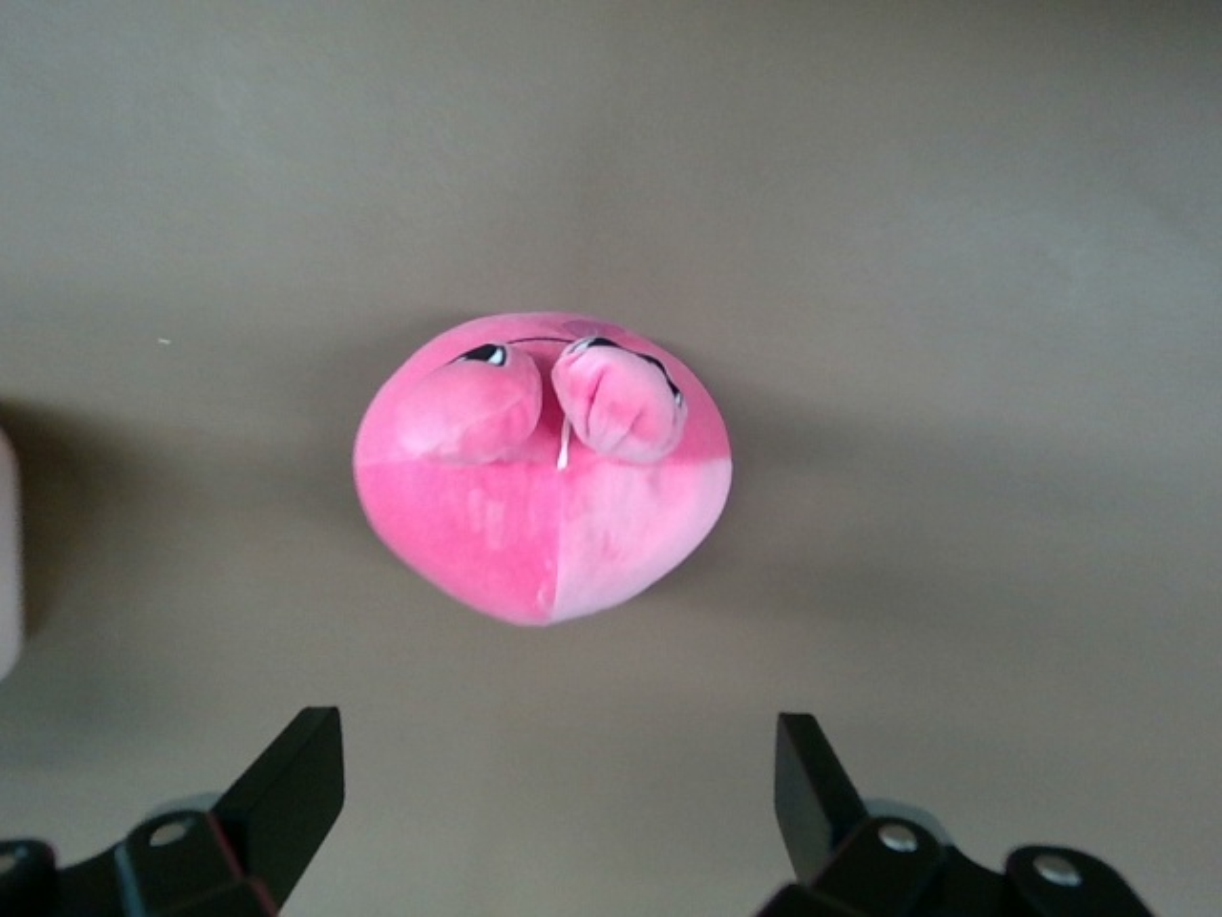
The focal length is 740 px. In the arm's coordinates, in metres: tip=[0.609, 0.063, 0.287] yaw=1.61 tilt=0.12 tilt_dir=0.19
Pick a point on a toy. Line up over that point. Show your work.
Toy: at (543, 488)
Where the gripper would land: (580, 514)
Error right in the picture ~ -0.016 m
Error up in the picture ~ 0.012 m
Picture right, in the arm's axes = (cos(yaw), sin(yaw)) = (cos(1.61), sin(1.61)) = (-0.039, 0.999)
Picture up, in the arm's axes = (-sin(yaw), cos(yaw)) = (-0.999, -0.039)
Move = error right * picture right + error up * picture up = -0.016 * (-0.039, 0.999) + 0.012 * (-0.999, -0.039) = (-0.011, -0.016) m
New position = tip + move = (0.609, 0.063) + (-0.011, -0.016) = (0.598, 0.047) m
Length of the move = sqrt((-0.011)**2 + (-0.016)**2) = 0.019 m
Lined up already (within 0.02 m)? 0.019 < 0.02, so yes
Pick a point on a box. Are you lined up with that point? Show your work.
Box: at (8, 554)
Where the gripper would land: (580, 514)
Error right in the picture ~ -0.340 m
Error up in the picture ~ -0.054 m
Picture right, in the arm's axes = (cos(yaw), sin(yaw)) = (cos(1.61), sin(1.61)) = (-0.039, 0.999)
Picture up, in the arm's axes = (-sin(yaw), cos(yaw)) = (-0.999, -0.039)
Move = error right * picture right + error up * picture up = -0.340 * (-0.039, 0.999) + (-0.054) * (-0.999, -0.039) = (0.067, -0.338) m
New position = tip + move = (0.609, 0.063) + (0.067, -0.338) = (0.676, -0.275) m
Length of the move = sqrt(0.067**2 + (-0.338)**2) = 0.345 m
Lined up (within 0.02 m)? 0.345 >= 0.02, so no
